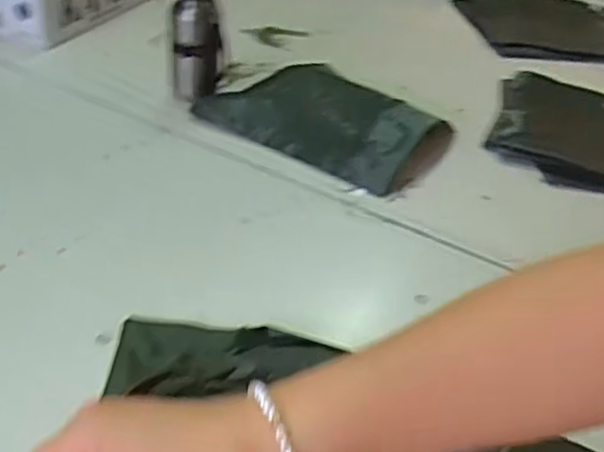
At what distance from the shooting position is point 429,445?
0.30 meters

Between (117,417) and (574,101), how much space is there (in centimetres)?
100.5

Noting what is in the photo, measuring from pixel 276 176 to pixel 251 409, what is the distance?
0.61 m

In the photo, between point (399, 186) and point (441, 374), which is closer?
point (441, 374)

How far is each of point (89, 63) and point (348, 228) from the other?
0.54 meters

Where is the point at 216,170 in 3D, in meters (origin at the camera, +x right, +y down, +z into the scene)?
(-0.110, -0.071, 0.876)

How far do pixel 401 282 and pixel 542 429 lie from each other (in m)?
0.43

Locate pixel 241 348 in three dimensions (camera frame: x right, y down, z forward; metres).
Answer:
(-0.056, 0.113, 0.623)

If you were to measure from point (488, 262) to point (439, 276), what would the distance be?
2.71 inches

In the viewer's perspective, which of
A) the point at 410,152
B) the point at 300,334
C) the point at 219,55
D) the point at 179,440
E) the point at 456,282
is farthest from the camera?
the point at 219,55

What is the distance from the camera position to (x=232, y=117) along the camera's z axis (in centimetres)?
96.8

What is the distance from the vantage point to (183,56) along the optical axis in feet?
3.23

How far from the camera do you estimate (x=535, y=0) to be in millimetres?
1613

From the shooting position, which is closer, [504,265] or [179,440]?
[179,440]

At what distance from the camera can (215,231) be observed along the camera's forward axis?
78.3cm

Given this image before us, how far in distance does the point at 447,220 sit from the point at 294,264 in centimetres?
19.4

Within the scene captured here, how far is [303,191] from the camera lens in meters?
0.85

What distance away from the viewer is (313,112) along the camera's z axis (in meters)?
0.94

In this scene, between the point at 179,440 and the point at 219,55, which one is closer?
the point at 179,440

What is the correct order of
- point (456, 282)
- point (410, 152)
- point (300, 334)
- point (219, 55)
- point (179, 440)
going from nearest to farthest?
point (179, 440) → point (300, 334) → point (456, 282) → point (410, 152) → point (219, 55)

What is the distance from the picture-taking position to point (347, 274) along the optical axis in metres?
0.75

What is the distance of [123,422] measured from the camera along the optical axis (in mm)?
273

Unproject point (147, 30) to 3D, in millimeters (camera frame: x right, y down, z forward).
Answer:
(-279, -353, 1244)
